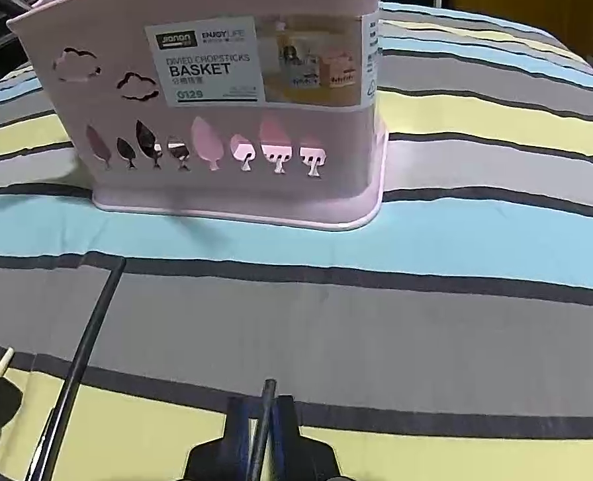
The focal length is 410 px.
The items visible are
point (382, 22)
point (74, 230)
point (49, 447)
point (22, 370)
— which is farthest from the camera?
point (382, 22)

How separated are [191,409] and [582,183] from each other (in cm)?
21.2

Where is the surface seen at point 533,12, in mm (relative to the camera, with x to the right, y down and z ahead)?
(979, -980, 1274)

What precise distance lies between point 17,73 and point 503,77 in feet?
1.821

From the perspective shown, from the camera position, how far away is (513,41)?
0.333 meters

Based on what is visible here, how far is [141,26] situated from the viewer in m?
0.117

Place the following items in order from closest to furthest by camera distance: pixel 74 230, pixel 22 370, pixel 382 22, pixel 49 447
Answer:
pixel 49 447, pixel 22 370, pixel 74 230, pixel 382 22

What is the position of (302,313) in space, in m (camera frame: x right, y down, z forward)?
(0.002, 0.025, 0.141)

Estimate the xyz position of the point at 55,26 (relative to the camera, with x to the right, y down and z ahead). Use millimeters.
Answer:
(-86, -86, 119)

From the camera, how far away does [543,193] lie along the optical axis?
0.172 metres

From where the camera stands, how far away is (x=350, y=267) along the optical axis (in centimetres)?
15.2

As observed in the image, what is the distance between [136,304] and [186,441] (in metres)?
0.060

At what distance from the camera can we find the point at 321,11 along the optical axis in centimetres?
10.6

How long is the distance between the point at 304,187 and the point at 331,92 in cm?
4.5

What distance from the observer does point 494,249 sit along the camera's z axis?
0.499ft

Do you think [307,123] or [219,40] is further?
[307,123]

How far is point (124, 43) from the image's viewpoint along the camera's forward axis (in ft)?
0.407

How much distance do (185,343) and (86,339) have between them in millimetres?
42

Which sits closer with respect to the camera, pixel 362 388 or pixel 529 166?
pixel 362 388

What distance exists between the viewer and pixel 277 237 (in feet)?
0.542

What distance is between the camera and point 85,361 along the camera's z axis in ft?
0.435

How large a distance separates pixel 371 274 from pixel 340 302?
0.017m

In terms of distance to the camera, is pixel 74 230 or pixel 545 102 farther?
pixel 545 102
